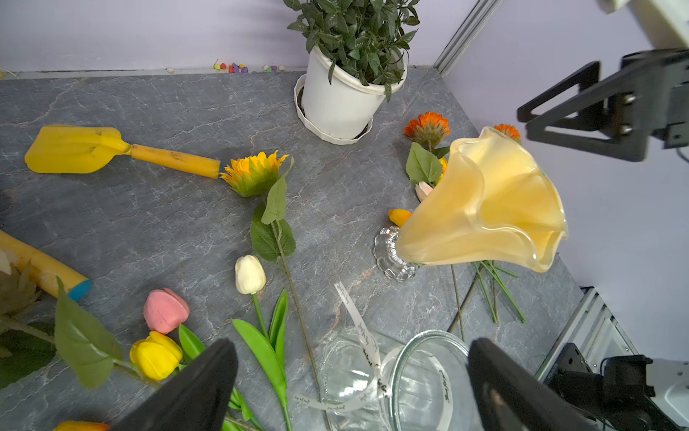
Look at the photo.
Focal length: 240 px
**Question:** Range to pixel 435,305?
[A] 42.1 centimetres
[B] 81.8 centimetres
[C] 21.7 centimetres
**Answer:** [A] 42.1 centimetres

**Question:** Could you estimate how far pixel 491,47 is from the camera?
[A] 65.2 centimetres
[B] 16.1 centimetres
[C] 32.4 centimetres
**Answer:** [A] 65.2 centimetres

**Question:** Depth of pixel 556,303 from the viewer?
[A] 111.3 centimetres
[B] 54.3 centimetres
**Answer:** [B] 54.3 centimetres

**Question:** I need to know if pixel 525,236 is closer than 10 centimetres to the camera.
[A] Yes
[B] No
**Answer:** [B] No

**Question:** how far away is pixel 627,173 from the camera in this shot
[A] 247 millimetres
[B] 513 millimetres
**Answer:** [B] 513 millimetres

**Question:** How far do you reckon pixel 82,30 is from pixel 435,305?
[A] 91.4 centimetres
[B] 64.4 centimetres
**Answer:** [B] 64.4 centimetres

